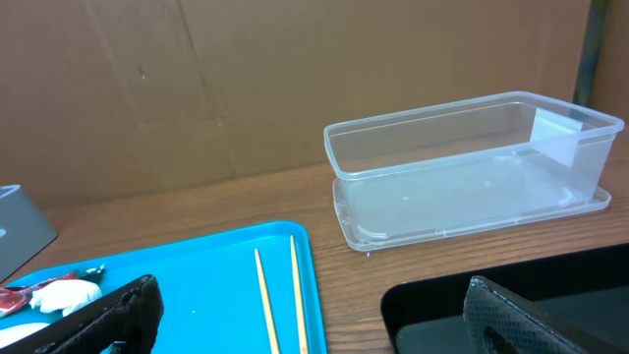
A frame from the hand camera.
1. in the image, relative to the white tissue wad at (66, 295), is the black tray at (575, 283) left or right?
right
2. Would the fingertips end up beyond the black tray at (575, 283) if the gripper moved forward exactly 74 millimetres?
No
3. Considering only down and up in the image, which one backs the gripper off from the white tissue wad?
up
